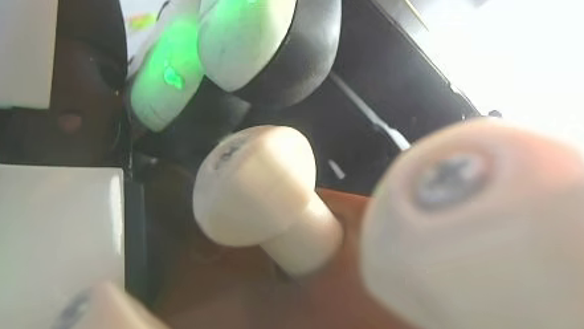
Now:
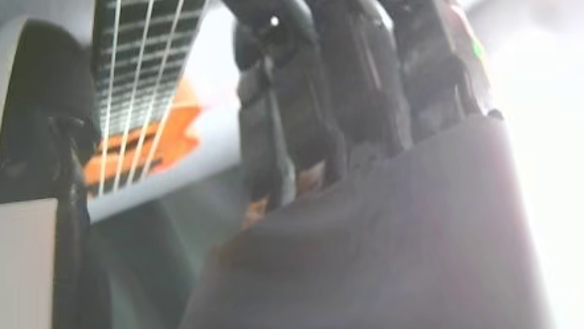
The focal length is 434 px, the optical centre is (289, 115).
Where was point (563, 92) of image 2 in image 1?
[479, 0]
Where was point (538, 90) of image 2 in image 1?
[455, 2]
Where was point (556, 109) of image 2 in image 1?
[474, 19]
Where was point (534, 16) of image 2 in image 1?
out of view
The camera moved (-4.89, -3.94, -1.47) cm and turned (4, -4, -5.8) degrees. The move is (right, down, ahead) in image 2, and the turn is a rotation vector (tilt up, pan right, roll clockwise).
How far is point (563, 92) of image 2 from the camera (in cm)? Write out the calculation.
Same point in image 1: (479, 0)
Lens distortion: small
With the camera's turn undone = (479, 0) rotated by (-4, 4, 5.8) degrees = (523, 50)
Shift in y = 50 - 92 = -42 px
Pixels from centre = 50 - 115 = -65 px
Depth = (focal length * move down - pixels from centre * move ahead) / shift = (434 * (-3.94) - (-65) * (-1.47)) / (-42) = (-1709.96 - 95.55) / (-42) = -1805.51 / (-42) = 43.0 cm
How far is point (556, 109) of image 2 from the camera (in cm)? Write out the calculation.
Same point in image 1: (474, 19)
Lens distortion: small
With the camera's turn undone = (474, 19) rotated by (-4, 4, 5.8) degrees = (516, 69)
Shift in x = 516 - 556 = -40 px
Pixels from centre = 516 - 289 = 227 px
Depth = (focal length * move right - pixels from centre * move ahead) / shift = (434 * (-4.89) - 227 * (-1.47)) / (-40) = (-2122.26 - (-333.69)) / (-40) = -1788.57 / (-40) = 44.7 cm
